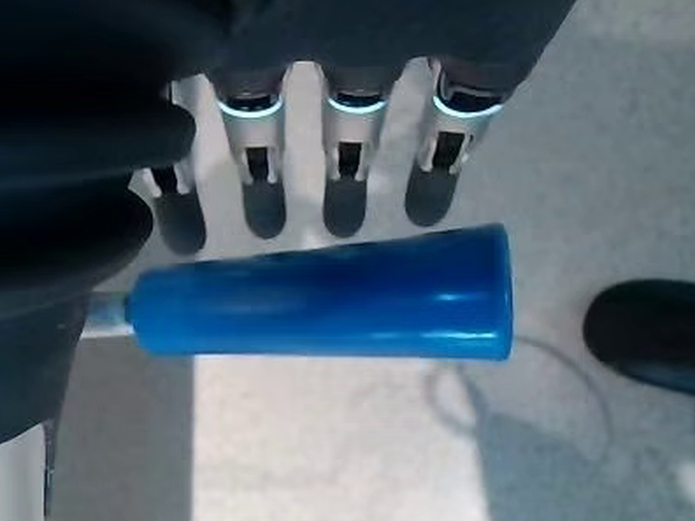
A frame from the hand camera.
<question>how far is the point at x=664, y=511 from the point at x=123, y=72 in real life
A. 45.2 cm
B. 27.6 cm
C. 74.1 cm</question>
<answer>A</answer>
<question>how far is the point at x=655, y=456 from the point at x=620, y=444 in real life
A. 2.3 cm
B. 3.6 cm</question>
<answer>A</answer>
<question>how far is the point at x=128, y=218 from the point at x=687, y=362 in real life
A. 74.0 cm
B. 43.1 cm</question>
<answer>B</answer>
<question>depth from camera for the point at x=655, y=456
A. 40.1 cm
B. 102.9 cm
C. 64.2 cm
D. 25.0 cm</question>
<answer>A</answer>
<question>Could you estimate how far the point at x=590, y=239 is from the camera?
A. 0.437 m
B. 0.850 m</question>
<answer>A</answer>
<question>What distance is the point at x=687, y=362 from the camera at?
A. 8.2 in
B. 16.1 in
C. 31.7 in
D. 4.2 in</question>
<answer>B</answer>
